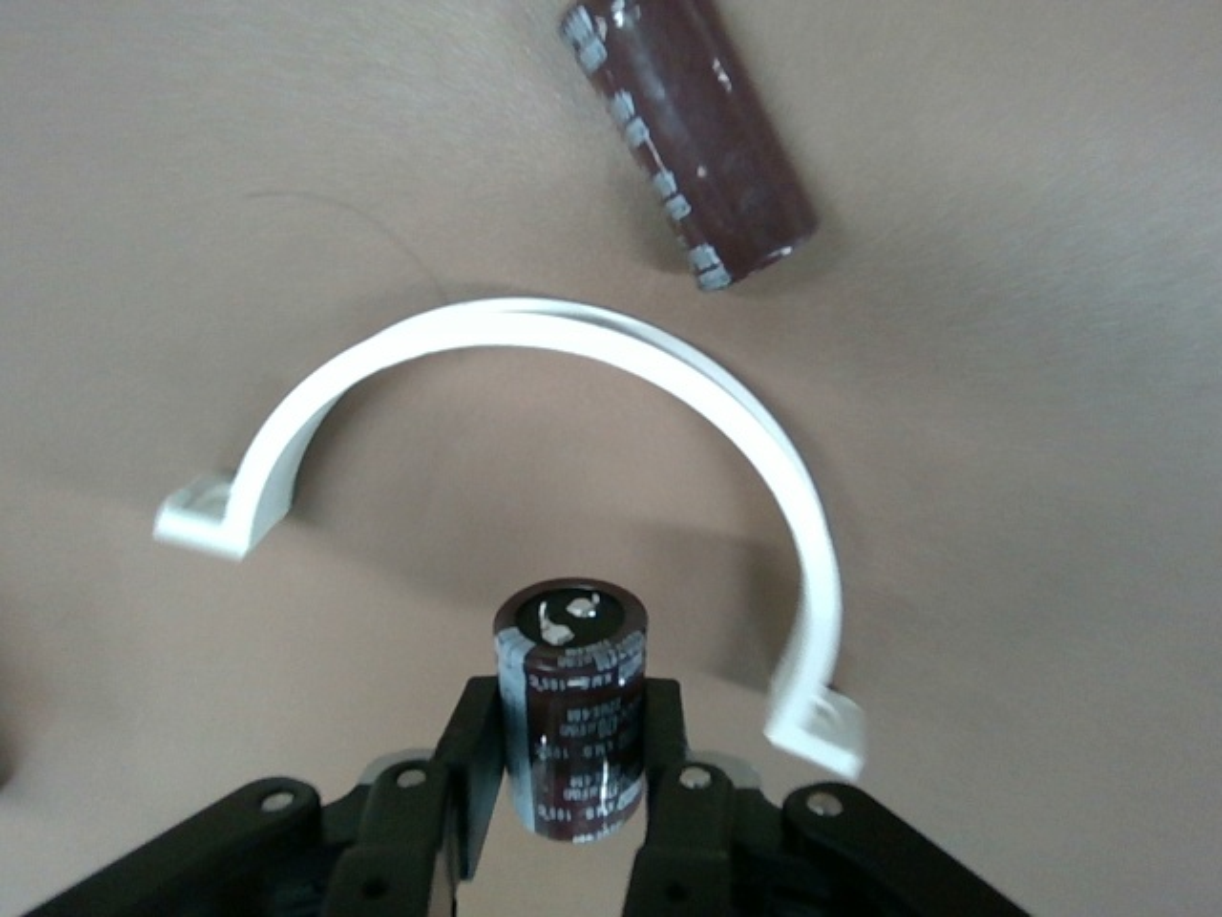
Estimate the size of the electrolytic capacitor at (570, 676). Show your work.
True size ≈ 5.2 cm
Opposite edges: (570, 579), (570, 841)
Apparent size = 841 − 579 = 262 px
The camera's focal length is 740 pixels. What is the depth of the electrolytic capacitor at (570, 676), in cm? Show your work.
Depth = focal length × true size ÷ apparent size = 740 × 5.2 ÷ 262 = 14.7 cm
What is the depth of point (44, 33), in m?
0.172
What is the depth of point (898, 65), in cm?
15.7
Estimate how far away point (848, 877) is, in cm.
9.7
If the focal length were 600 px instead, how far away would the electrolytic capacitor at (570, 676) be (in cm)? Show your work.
Depth = focal length × true size ÷ apparent size = 600 × 5.2 ÷ 262 = 11.9 cm
